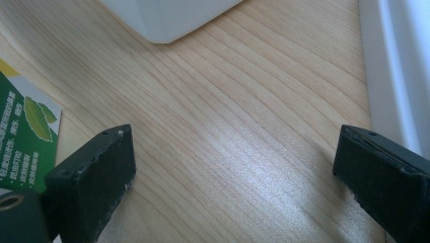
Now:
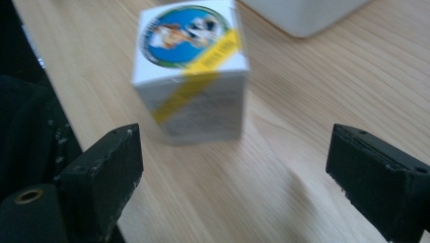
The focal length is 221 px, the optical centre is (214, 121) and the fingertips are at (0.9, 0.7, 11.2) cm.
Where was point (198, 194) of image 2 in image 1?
out of view
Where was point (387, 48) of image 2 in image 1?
[270, 53]
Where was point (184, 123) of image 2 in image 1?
out of view
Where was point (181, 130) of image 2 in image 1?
out of view
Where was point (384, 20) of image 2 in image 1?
[272, 19]
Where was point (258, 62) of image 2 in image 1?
[104, 80]
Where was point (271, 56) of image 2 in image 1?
[123, 71]
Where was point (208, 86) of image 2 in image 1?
out of view
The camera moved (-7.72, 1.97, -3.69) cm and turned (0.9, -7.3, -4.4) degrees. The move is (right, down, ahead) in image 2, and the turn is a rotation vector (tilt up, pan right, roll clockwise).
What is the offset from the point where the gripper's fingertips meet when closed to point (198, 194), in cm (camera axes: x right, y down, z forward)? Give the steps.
In image 1: out of view, so can't triangulate
Depth by eye ≈ 12.6 cm
Right of the camera = (x − centre x) × depth ÷ focal length = (198 − 214) × 12.6 ÷ 221 = -0.9 cm
Down from the camera = (y − centre y) × depth ÷ focal length = (194 − 121) × 12.6 ÷ 221 = 4.2 cm
Offset = (right, down, depth) − fingertips = (-0.9, 4.2, 12.6) − (0.9, 0.7, 11.2) = (-1.8, 3.5, 1.4) cm
Between the fingers? no
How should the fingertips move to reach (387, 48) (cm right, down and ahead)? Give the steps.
In image 1: (270, 53)
Lens distortion: small
With the camera's turn undone = (270, 53) rotated by (-0.9, 7.3, 4.4) degrees = (306, 60)
Disparity in x = 306 − 387 = -81 px
Pixels from centre = 306 − 214 = 92 px
Depth = (focal length × move right − pixels from centre × move ahead) ÷ disparity = (221 × (-7.72) − 92 × (-3.69)) ÷ (-81) = (-1706.12 − (-339.48)) ÷ (-81) = -1366.64 ÷ (-81) = 16.9 cm
Right of the camera ≈ 13.4 cm
Down from the camera ≈ -5.7 cm
Offset = (right, down, depth) − fingertips = (13.4, -5.7, 16.9) − (0.9, 0.7, 11.2) = (12.5, -6.4, 5.7) cm
Between the fingers? no
